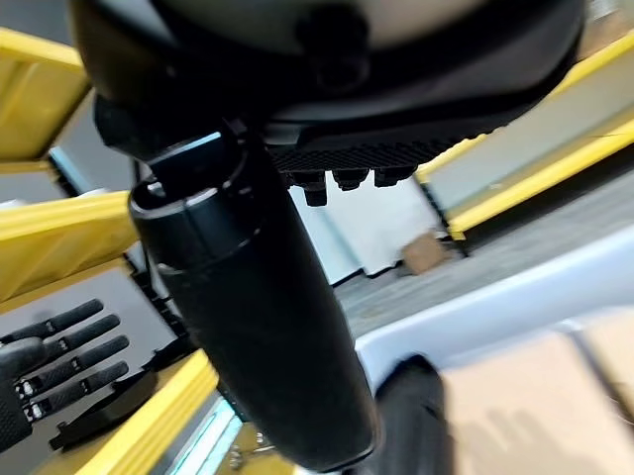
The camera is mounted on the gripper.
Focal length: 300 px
**Question:** Identify whichever of the spot at (447,420) and the spot at (550,412) lies farther from the camera.
**Answer:** The spot at (447,420)

**Question:** Find the real distance, not the image one, between the spot at (489,399) and the spot at (447,420).
**Answer:** 2.2 inches

**Question:** how far is it the spot at (550,412) to the spot at (587,57)
**Answer:** 67.9 inches

**Question:** What is the Euclidean distance between the spot at (612,419) and the spot at (298,338)?
**Answer:** 14.1 inches

**Question:** Give me the depth of the spot at (298,338).
**Answer:** 2.5 inches

